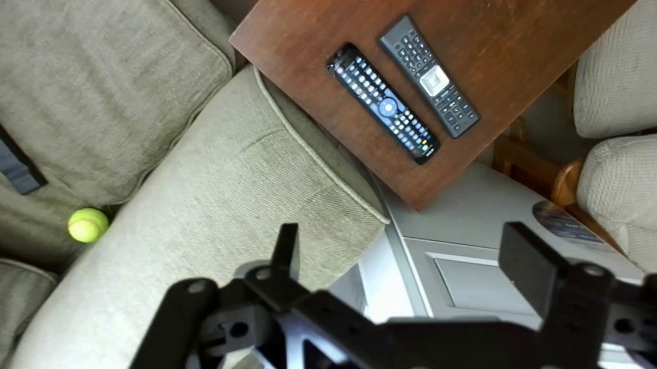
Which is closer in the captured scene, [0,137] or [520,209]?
[0,137]

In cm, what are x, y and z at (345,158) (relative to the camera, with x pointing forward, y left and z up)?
(54.5, -2.1, 4.2)

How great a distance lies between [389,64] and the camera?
550 millimetres

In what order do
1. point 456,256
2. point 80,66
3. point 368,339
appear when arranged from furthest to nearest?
point 80,66 > point 456,256 > point 368,339

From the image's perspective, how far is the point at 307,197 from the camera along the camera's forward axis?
472 millimetres

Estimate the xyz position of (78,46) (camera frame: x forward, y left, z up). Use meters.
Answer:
(0.592, 0.396, 0.221)

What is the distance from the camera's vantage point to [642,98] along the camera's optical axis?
820mm

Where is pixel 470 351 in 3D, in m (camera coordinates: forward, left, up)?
(0.085, -0.032, -0.037)

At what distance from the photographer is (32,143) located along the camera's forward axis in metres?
0.638

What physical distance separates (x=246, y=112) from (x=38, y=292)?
19.26 inches

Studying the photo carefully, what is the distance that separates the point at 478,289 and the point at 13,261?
0.759 metres

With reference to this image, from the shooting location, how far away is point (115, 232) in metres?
0.569

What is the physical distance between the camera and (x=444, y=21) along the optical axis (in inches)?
21.16

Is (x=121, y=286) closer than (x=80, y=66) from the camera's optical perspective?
Yes

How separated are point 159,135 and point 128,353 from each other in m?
0.364

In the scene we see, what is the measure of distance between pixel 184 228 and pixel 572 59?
60.9 centimetres

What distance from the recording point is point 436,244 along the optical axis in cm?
57.3

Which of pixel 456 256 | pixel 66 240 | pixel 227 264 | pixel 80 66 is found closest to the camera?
pixel 227 264

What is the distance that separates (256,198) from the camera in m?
0.472

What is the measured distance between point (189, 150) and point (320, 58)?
0.761 ft

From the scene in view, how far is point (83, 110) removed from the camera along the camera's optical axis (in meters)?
0.633

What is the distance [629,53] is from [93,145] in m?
1.057

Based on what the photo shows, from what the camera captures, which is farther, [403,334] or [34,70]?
[34,70]
